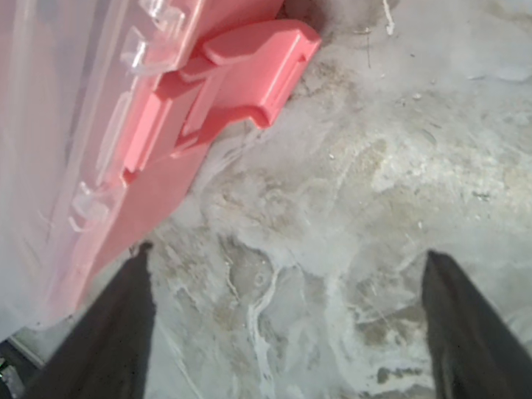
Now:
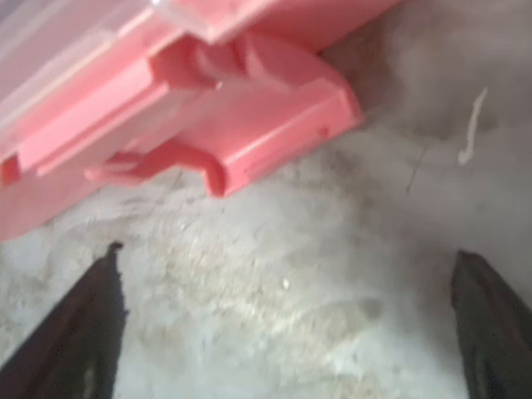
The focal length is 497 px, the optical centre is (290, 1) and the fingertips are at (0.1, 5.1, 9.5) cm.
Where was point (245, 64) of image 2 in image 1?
[212, 61]
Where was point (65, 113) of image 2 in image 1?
[135, 135]
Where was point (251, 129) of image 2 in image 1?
[264, 76]
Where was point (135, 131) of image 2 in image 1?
[178, 124]
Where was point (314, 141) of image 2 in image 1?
[300, 66]
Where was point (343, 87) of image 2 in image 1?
[298, 27]
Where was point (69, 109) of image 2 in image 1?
[140, 133]
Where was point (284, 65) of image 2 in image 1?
[240, 44]
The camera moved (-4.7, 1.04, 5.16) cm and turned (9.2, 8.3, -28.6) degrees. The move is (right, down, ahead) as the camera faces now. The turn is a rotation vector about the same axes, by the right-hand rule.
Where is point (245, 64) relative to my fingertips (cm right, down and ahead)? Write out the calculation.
Same point in image 1: (212, 61)
Lens distortion: small
Without the rotation = (212, 61) rotated by (-9.2, -8.3, 28.6) degrees = (95, 78)
Shift in x = 95 − 245 = -150 px
Pixels from centre = 95 − 290 = -195 px
Depth = (focal length × move right − pixels from centre × move ahead) / shift = (497 × (-4.7) − (-195) × 5.16) / (-150) = (-2335.9 − (-1006.2)) / (-150) = -1329.7 / (-150) = 8.9 cm
Right of the camera = (x − centre x) × depth / focal length = (245 − 290) × 8.9 / 497 = -0.8 cm
Down from the camera = (y − centre y) × depth / focal length = (64 − 1) × 8.9 / 497 = 1.1 cm
Offset = (right, down, depth) − fingertips = (-0.8, 1.1, 8.9) − (0.1, 5.1, 9.5) = (-0.9, -4.0, -0.6) cm
Between the fingers? no
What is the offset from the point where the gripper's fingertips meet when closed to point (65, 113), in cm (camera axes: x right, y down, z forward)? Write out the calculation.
Same point in image 1: (135, 135)
Lens distortion: small, but non-square pixels can throw off triangulation
Depth ≈ 8.3 cm
Right of the camera ≈ -3.7 cm
Down from the camera ≈ 1.7 cm
Offset = (right, down, depth) − fingertips = (-3.7, 1.7, 8.3) − (0.1, 5.1, 9.5) = (-3.8, -3.4, -1.2) cm
Between the fingers? no
